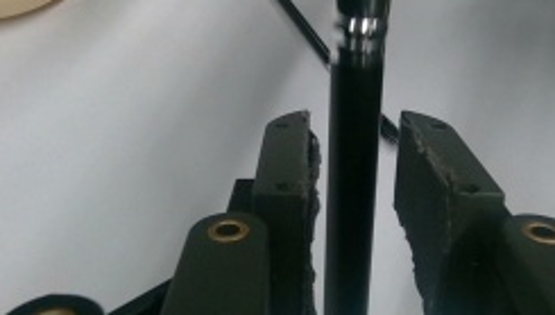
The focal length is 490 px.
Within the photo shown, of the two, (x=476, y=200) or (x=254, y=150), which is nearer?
(x=476, y=200)

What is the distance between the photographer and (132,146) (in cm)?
22.2

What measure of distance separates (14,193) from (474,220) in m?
0.19

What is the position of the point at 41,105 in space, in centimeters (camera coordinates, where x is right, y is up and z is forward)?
(-10.8, 2.4, 23.4)

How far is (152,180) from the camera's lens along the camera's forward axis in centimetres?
21.4

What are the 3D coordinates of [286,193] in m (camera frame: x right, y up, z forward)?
(0.002, -0.006, 0.078)

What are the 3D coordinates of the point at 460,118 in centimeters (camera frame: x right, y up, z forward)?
(8.8, 1.8, 22.8)

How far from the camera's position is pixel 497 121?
0.745 ft

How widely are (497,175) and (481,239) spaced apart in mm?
152

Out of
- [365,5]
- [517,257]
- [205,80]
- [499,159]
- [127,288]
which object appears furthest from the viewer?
[205,80]

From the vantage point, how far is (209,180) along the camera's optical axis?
21.3cm

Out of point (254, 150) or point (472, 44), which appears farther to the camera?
point (472, 44)

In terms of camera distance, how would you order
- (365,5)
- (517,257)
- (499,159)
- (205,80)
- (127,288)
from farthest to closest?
(205,80)
(499,159)
(127,288)
(365,5)
(517,257)

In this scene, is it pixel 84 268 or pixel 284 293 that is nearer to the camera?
pixel 284 293

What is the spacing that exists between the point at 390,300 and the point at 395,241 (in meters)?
0.02

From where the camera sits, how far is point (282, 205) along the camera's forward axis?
78 mm

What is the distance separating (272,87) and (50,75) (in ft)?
0.35

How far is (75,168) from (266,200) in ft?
0.53

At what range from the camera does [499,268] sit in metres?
0.07

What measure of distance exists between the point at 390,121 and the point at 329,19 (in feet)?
0.24

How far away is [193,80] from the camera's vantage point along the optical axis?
24.0 centimetres

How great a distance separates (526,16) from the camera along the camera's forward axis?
261 mm

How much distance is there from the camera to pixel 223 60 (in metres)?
0.25
